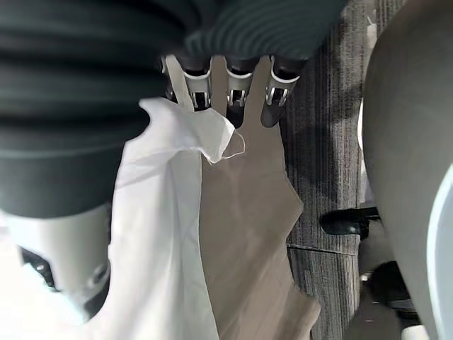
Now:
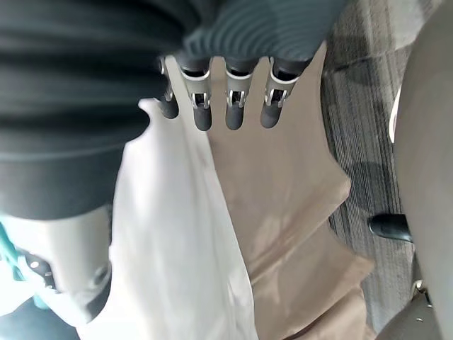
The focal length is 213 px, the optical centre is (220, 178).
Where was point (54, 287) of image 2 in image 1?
on the gripper
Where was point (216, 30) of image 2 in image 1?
on the gripper
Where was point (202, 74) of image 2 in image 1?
on the gripper
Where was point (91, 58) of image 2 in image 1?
on the gripper
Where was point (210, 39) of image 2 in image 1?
on the gripper
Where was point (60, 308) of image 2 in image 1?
on the gripper
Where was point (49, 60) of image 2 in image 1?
on the gripper
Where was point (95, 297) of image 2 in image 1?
on the gripper
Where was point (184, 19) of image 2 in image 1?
on the gripper
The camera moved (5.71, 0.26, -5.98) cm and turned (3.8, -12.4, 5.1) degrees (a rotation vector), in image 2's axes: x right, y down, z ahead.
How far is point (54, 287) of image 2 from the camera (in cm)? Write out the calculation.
In image 1: it moves with the camera, so can't triangulate
Depth by eye ≈ 6.6 cm
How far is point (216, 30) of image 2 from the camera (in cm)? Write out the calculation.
In image 1: it moves with the camera, so can't triangulate
Depth by eye ≈ 6.2 cm
